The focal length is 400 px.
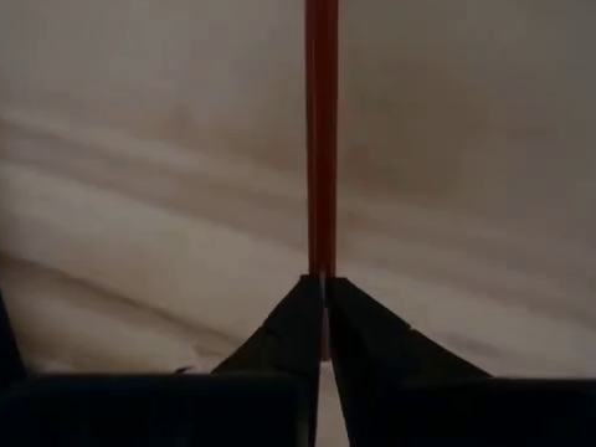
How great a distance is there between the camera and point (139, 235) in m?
0.151

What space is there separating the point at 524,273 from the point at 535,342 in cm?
2.9

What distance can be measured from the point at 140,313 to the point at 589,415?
0.169 metres

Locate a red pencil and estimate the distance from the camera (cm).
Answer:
[320,137], 11.0 cm

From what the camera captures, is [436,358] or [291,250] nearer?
[436,358]

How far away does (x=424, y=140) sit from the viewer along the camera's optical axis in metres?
0.110

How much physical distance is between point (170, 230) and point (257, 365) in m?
0.098

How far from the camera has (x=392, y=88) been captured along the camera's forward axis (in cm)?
10.5

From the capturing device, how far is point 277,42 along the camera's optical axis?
105 millimetres

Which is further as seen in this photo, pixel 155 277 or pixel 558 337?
pixel 155 277

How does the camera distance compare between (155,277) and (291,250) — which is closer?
(291,250)

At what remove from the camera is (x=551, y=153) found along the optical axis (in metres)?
0.104

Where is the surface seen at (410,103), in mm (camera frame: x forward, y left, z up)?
(106, -29, 31)

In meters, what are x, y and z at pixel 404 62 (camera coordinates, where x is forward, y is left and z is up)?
(0.101, -0.027, 0.040)

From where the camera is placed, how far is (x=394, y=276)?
134 millimetres

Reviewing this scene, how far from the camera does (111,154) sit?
13.6 centimetres

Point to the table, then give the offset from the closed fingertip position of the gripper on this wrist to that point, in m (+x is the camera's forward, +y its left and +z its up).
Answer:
(488, 162), offset (-0.001, -0.043, 0.037)

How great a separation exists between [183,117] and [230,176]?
0.023 meters

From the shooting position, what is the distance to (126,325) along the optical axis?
18.1 centimetres
